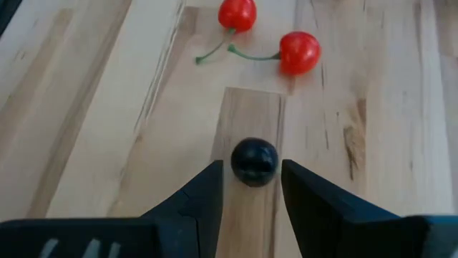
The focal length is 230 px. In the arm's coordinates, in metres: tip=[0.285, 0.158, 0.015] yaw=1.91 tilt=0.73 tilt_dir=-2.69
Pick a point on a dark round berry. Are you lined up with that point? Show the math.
Dark round berry: at (254, 161)
Going straight down, the gripper lands at: (256, 172)
Offset right in the picture ≈ -0.001 m
Offset up in the picture ≈ 0.004 m
Picture right, in the arm's axes = (cos(yaw), sin(yaw)) = (cos(1.91), sin(1.91)) = (-0.333, 0.943)
Picture up, in the arm's axes = (-sin(yaw), cos(yaw)) = (-0.943, -0.333)
Move = offset right × picture right + offset up × picture up = -0.001 × (-0.333, 0.943) + 0.004 × (-0.943, -0.333) = (-0.003, -0.002) m
Goal = tip + move = (0.285, 0.158) + (-0.003, -0.002) = (0.282, 0.156) m
Length of the move = √((-0.003)² + (-0.002)²) = 0.004 m
Lined up (within 0.02 m)? 0.004 < 0.02, so yes
